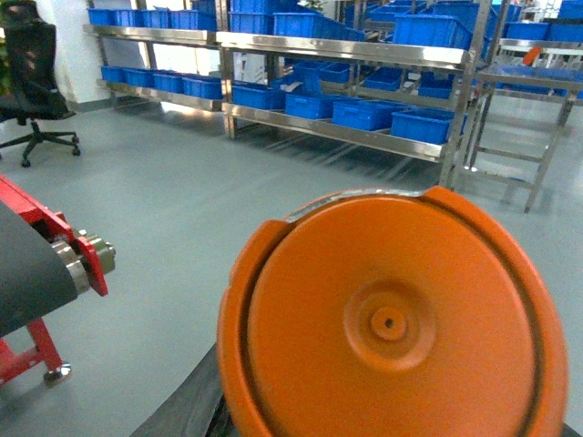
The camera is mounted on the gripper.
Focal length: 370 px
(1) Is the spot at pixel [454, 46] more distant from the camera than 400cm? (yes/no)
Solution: No
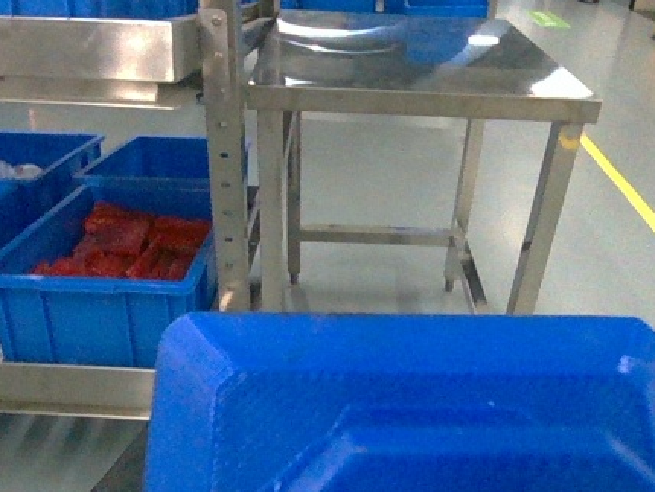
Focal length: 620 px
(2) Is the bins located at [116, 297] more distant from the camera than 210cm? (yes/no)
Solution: No
